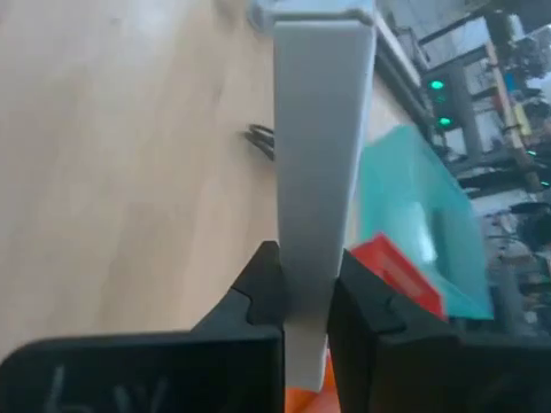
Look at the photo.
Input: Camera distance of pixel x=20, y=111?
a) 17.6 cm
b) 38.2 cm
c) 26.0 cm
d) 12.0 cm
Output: a)
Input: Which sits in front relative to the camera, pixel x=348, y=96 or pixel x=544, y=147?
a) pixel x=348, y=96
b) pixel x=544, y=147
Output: a)
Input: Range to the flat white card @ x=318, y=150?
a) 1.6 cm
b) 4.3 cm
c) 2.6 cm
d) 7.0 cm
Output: d)
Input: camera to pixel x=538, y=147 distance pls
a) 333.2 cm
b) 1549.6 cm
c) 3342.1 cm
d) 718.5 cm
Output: a)
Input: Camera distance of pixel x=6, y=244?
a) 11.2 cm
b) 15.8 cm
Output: b)
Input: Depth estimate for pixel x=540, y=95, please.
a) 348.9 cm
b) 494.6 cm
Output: a)
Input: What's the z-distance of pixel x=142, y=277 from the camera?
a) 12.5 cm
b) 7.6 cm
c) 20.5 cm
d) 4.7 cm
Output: c)
